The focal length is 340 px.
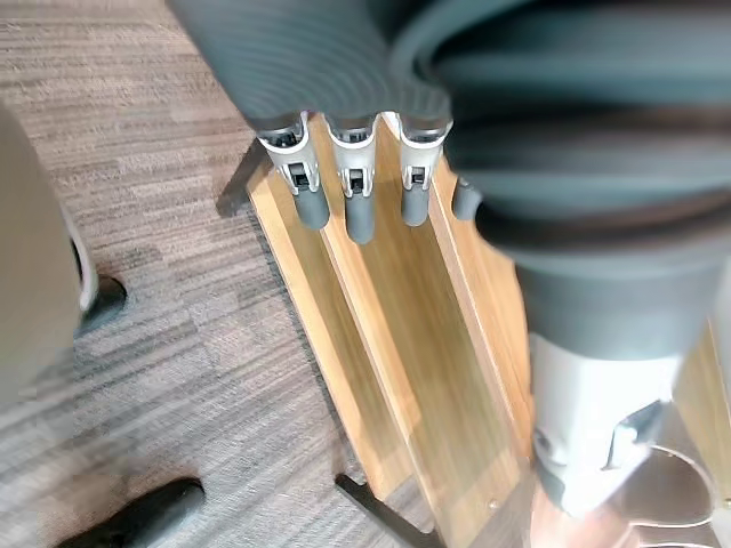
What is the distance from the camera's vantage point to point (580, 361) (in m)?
0.061

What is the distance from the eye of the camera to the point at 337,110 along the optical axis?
0.080 meters

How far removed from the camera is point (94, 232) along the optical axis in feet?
1.486

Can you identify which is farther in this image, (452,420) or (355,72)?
(452,420)

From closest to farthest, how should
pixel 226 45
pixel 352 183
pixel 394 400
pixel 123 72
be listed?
1. pixel 226 45
2. pixel 352 183
3. pixel 394 400
4. pixel 123 72

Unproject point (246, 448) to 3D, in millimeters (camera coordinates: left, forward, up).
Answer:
(204, 536, -256)

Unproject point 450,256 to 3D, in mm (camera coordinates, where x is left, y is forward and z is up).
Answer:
(-52, 243, 20)

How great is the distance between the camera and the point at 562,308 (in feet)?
0.189

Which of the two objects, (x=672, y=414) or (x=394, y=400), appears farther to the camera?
(x=394, y=400)

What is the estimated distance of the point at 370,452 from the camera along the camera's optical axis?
1.806ft

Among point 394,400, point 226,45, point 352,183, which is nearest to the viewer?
point 226,45

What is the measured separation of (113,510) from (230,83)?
23.12 inches

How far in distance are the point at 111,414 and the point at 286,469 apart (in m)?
0.268

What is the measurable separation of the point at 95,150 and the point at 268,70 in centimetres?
54.7

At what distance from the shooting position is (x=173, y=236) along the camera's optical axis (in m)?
0.503

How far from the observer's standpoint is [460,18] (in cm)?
4.4

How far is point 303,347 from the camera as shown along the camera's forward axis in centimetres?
60.2

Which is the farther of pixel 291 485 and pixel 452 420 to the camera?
pixel 291 485

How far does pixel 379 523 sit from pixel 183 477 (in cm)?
29.1

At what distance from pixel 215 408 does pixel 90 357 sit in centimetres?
17.3

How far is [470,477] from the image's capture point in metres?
0.415

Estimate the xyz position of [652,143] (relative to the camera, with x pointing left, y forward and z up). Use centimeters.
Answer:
(-3.2, 4.0, 1.7)

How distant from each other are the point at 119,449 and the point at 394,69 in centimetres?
57.8
